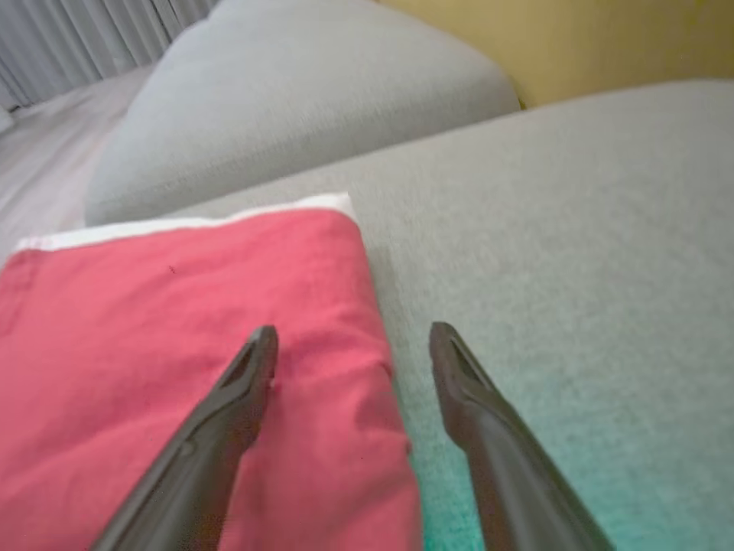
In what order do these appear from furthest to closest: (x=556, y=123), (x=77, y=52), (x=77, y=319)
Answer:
(x=77, y=52) → (x=556, y=123) → (x=77, y=319)

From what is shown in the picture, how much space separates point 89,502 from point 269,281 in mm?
78

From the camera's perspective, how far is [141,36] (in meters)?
2.811

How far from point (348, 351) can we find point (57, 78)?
3929mm

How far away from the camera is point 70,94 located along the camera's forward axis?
274.1 centimetres

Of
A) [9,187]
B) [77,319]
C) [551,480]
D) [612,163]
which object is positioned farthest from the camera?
[9,187]

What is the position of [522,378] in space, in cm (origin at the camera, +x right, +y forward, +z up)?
(4.9, 12.0, -3.3)

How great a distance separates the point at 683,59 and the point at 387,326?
0.443m

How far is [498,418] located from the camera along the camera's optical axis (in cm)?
7.4

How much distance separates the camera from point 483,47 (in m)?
0.562

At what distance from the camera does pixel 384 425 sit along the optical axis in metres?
0.095

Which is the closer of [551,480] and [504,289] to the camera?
[551,480]

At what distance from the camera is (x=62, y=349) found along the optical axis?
0.119 metres

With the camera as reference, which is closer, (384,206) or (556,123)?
(384,206)

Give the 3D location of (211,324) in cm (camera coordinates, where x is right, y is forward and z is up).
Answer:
(-5.1, 11.9, -1.6)

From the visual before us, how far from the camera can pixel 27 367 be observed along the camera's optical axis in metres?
0.116

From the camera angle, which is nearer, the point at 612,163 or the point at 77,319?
the point at 77,319

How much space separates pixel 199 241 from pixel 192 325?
0.042 metres

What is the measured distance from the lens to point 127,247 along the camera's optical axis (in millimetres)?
155

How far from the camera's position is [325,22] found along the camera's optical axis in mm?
690

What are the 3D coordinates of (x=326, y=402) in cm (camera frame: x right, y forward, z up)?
(-1.0, 9.6, -3.3)

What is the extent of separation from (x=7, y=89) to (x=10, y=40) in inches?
14.47

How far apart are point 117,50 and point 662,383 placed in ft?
12.371
